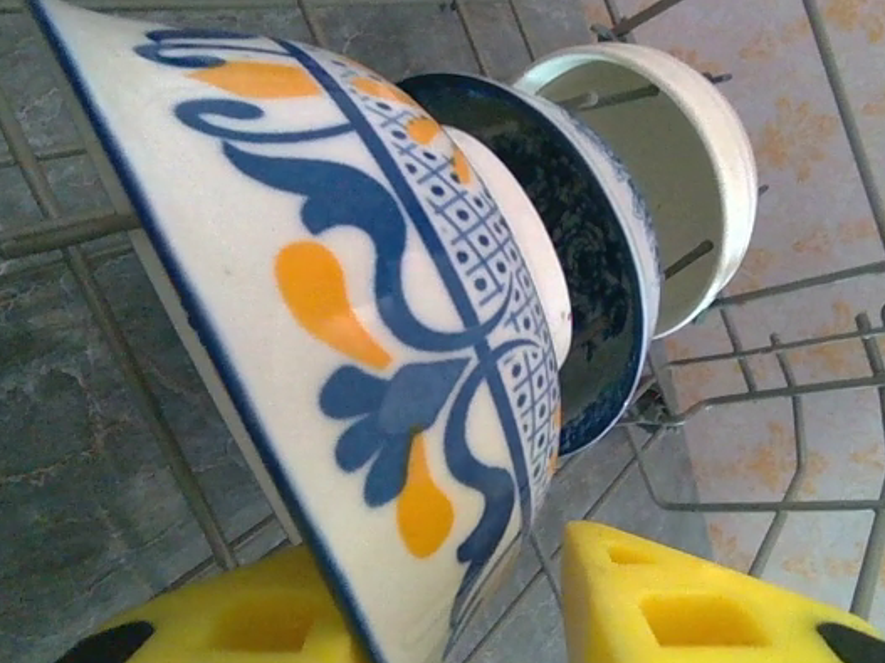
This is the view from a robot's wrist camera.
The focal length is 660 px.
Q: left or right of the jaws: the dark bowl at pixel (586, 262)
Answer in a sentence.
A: In the photo, the dark bowl at pixel (586, 262) is found to the right of the gripper.
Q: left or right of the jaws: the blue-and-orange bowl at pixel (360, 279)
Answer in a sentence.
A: In the photo, the blue-and-orange bowl at pixel (360, 279) is found to the left of the gripper.
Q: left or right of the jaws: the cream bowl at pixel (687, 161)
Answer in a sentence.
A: In the photo, the cream bowl at pixel (687, 161) is found to the right of the gripper.
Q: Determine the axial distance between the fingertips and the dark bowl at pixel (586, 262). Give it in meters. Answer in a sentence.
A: Measured along the approach axis, the fingertips are short of the dark bowl at pixel (586, 262) by 0.077 m.
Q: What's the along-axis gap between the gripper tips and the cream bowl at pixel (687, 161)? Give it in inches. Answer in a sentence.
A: The forward distance from the fingertips along the tool axis to the cream bowl at pixel (687, 161) is 6.0 in.
